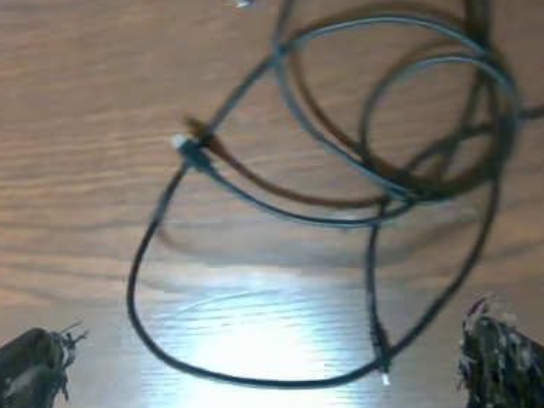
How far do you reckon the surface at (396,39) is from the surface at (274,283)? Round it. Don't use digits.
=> Sixteen centimetres.
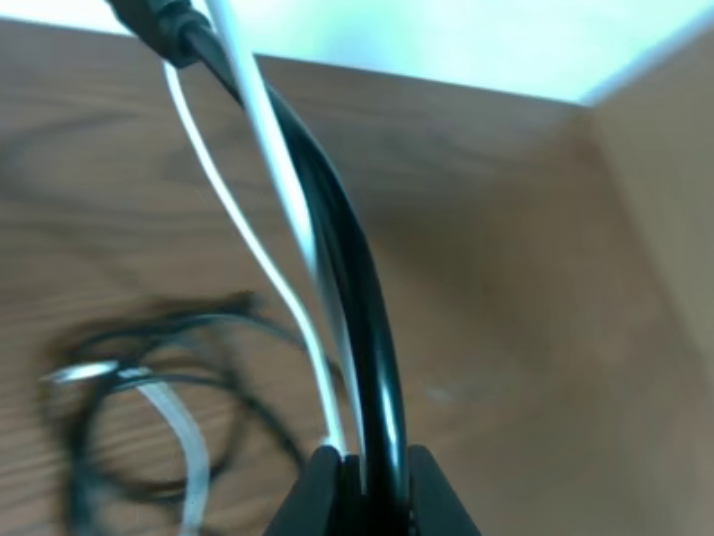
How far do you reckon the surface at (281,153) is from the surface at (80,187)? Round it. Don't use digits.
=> Thirty centimetres.
